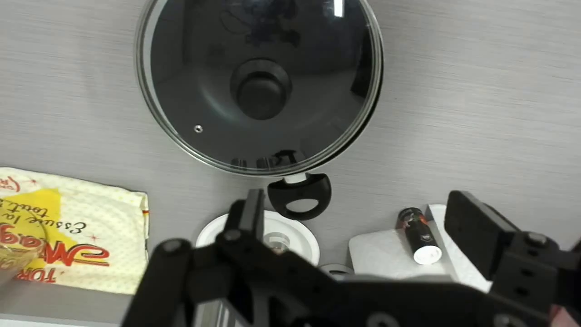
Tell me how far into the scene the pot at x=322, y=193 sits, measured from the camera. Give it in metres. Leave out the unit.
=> 0.411
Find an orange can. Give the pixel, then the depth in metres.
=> no orange can in this image
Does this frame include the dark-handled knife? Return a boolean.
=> false
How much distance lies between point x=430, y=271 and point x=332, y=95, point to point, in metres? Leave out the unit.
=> 0.311
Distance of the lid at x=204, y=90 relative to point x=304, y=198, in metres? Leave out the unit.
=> 0.192
